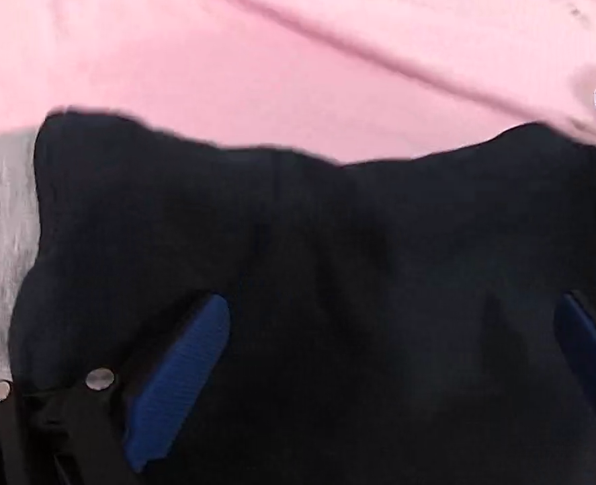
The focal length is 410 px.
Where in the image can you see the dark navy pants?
(390, 288)

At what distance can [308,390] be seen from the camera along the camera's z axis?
12.1 centimetres

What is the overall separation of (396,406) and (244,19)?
8.52 inches

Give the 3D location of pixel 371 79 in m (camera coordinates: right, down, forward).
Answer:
(0.038, -0.089, 0.211)

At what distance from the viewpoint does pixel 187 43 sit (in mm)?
206

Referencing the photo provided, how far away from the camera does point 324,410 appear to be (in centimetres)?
11.8

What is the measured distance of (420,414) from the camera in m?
0.118

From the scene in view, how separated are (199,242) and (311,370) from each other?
0.051 meters

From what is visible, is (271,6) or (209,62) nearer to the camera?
(209,62)

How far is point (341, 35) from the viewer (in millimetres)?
222

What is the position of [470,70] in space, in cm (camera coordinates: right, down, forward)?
(10.7, -10.8, 22.8)

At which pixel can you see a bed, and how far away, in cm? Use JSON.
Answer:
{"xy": [322, 40], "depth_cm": 22.1}

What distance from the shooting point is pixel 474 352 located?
125 mm

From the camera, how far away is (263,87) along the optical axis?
0.652 ft

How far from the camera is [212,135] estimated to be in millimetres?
182

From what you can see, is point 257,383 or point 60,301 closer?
point 60,301

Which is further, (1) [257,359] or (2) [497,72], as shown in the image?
(2) [497,72]

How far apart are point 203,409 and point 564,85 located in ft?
0.996

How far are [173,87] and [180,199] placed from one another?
0.324ft
